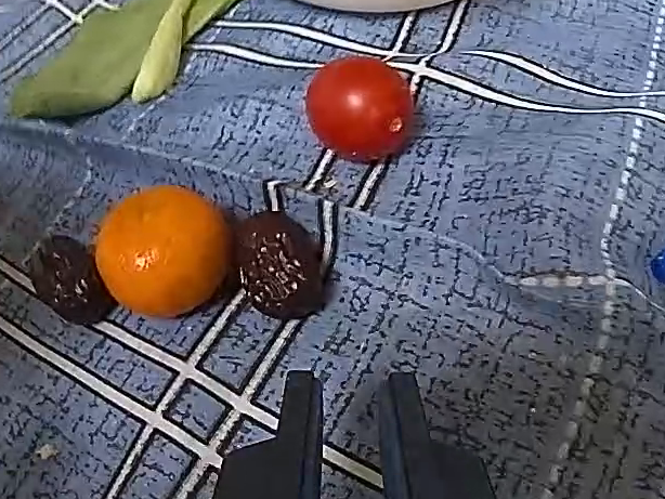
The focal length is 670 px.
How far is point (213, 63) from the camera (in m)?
0.23
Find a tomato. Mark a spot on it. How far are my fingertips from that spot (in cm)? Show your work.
Where the fingertips would meet: at (345, 400), depth ≈ 12.9 cm
Tomato: at (359, 99), depth ≈ 18.1 cm
Forward = object depth − fingertip depth = 18.1 − 12.9 = 5.2 cm
Right of the fingertips ≈ 0.4 cm
Down from the fingertips ≈ -6.9 cm
Straight-line distance = √(forward² + right² + down²) = √(5.2² + 0.4² + (-6.9)²) = 8.6 cm
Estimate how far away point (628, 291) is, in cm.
14.1
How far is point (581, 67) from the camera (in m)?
0.21
